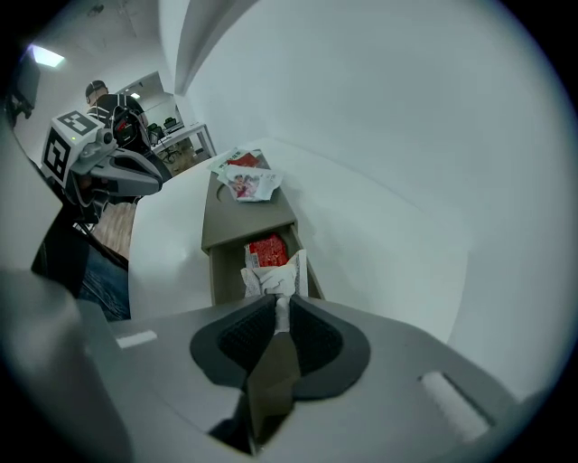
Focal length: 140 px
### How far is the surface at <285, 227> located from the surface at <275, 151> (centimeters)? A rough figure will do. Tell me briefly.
Estimated: 37 centimetres.

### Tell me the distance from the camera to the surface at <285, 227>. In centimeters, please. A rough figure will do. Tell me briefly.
19 centimetres.

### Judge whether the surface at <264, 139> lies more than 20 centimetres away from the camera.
yes

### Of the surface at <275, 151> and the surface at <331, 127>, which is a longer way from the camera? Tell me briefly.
That's the surface at <275, 151>.

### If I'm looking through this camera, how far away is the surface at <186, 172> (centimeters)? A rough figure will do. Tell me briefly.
Its depth is about 42 centimetres.

